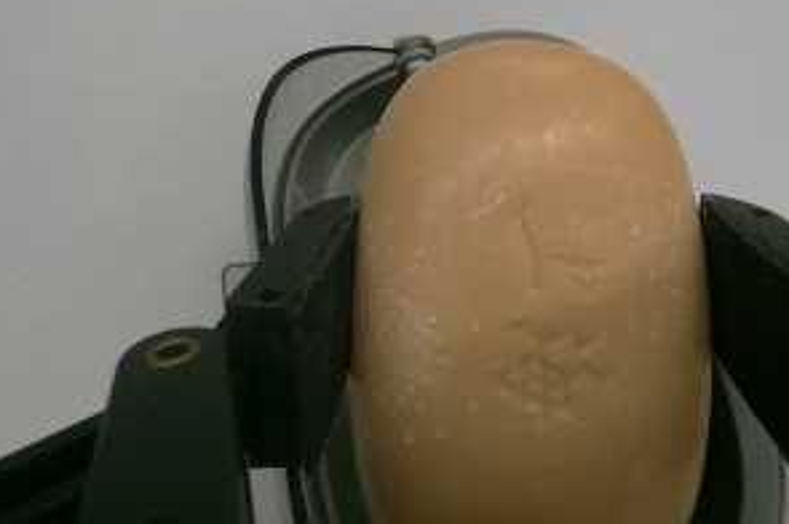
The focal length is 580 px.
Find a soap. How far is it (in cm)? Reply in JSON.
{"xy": [533, 356], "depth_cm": 7.5}
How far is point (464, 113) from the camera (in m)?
0.088
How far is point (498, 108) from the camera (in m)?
0.087
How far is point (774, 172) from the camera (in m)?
0.185
